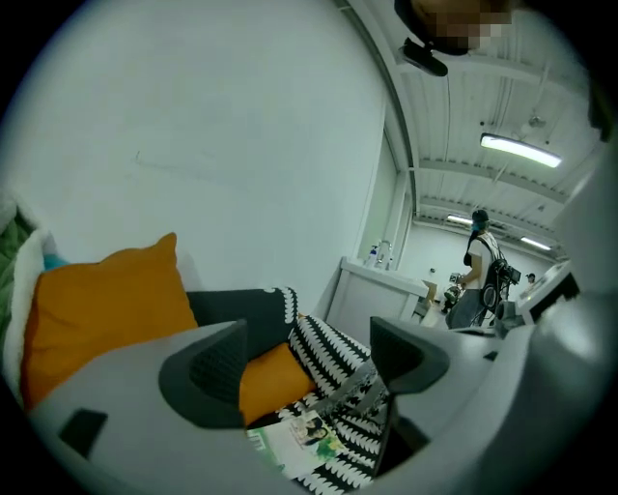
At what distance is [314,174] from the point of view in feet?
1.794

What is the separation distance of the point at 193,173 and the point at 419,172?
127.78 inches

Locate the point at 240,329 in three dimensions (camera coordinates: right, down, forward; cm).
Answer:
(-5.4, 6.3, 10.1)

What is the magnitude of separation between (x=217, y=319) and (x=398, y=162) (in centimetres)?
291.1

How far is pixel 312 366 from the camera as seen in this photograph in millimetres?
394

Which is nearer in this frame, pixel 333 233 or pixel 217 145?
pixel 217 145

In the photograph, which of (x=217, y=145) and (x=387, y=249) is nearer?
(x=217, y=145)

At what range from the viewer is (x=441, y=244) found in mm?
3655

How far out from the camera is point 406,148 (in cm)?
175.4

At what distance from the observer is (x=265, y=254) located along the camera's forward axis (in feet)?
1.547

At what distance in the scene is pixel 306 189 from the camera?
53.8 cm

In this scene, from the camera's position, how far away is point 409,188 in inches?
106.54

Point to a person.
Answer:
(479, 266)

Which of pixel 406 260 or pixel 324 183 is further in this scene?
pixel 406 260

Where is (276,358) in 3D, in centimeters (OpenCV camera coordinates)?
(-9.4, 32.5, 37.1)

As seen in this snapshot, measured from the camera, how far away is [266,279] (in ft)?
1.630

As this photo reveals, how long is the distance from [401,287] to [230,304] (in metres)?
0.747

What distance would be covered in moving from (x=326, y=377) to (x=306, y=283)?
0.400 metres

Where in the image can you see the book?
(304, 440)
